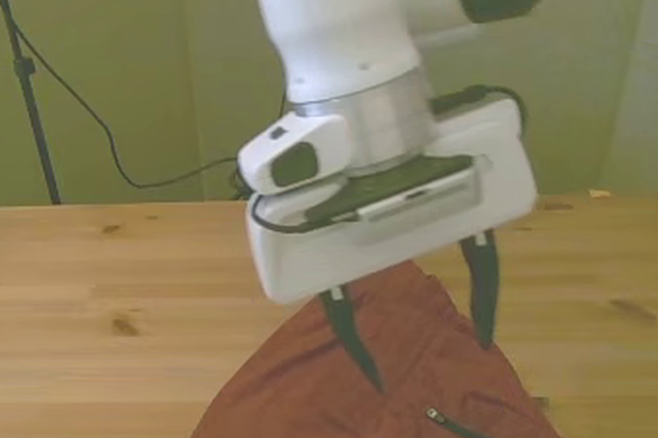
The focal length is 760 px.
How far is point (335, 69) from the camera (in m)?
0.451
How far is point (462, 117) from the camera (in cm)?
50.9
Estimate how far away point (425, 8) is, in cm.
49.8
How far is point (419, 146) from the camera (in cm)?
47.5
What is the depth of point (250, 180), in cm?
48.2
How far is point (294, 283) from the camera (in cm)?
51.1
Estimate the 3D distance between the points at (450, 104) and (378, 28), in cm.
8.7
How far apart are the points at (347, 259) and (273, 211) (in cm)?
6.5
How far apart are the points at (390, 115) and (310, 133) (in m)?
0.050
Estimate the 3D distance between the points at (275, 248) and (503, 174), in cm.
16.3
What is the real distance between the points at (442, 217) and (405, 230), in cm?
2.7
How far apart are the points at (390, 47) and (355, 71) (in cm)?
2.6
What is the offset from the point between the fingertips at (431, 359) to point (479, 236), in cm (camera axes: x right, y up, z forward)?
2.7, 9.2, -3.9
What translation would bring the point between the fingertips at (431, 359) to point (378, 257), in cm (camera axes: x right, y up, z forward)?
-4.7, 7.7, -5.5
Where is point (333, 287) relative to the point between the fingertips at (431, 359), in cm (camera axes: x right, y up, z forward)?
-7.7, 5.6, -4.6
